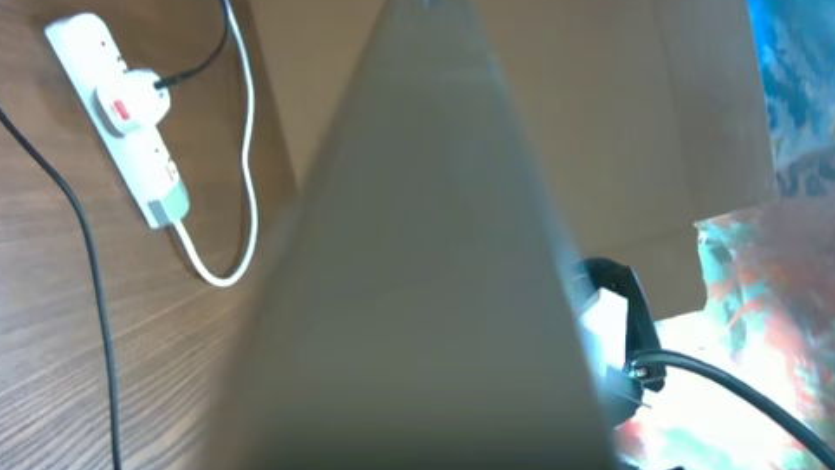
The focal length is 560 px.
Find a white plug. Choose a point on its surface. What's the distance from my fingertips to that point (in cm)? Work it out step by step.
Where the fingertips would meet: at (426, 431), depth ≈ 9.5 cm
White plug: at (132, 101), depth ≈ 49.1 cm
Ahead = object depth - fingertip depth = 49.1 - 9.5 = 39.6 cm
Right of the fingertips ≈ -26.3 cm
Down from the fingertips ≈ -14.9 cm
Distance = √(ahead² + right² + down²) = √(39.6² + (-26.3)² + (-14.9)²) = 49.8 cm
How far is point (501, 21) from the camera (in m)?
0.903
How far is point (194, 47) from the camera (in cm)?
73.2
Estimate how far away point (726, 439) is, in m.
2.492
